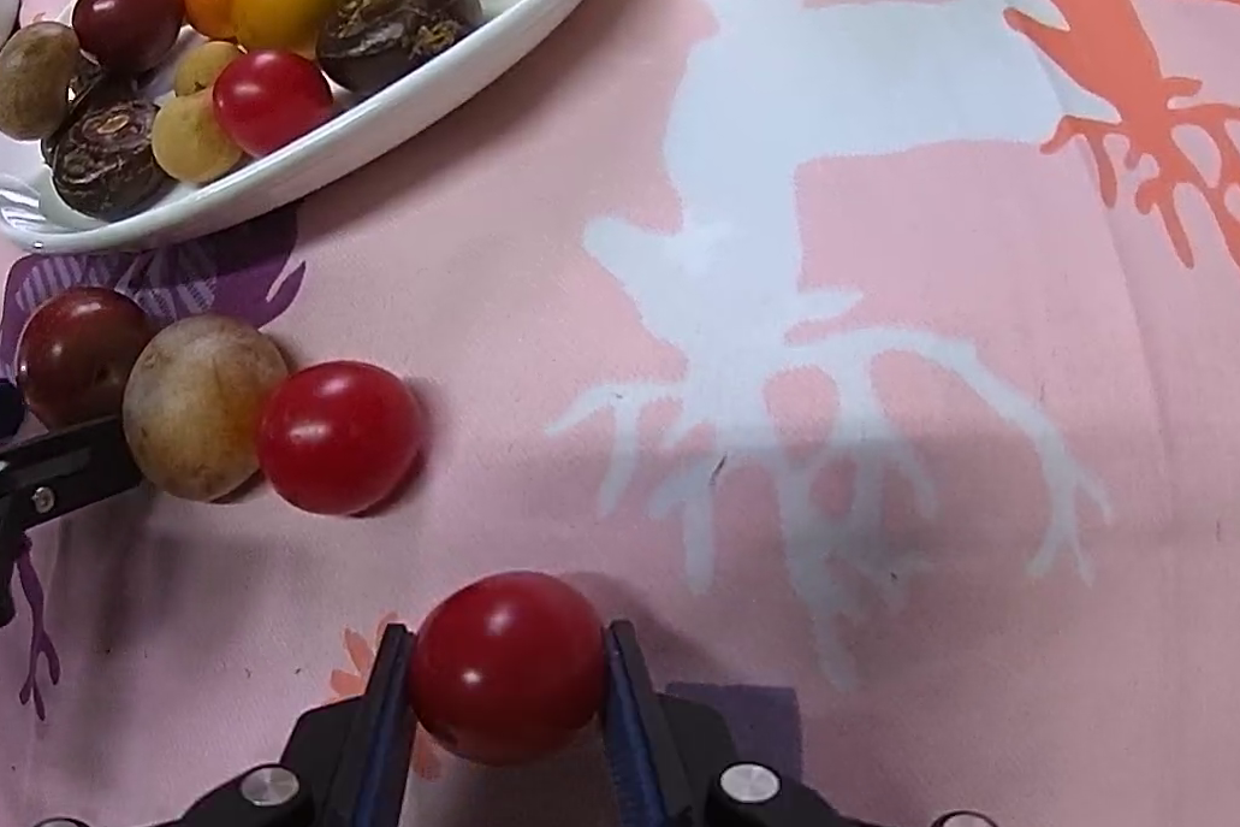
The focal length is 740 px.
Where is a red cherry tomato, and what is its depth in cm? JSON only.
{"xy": [339, 437], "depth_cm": 13.5}
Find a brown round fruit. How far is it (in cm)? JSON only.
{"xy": [202, 407], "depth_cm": 14.2}
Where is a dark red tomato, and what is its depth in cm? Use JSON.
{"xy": [78, 352], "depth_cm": 15.2}
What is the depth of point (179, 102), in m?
0.175
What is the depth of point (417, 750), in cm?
13.2
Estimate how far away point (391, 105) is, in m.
0.145
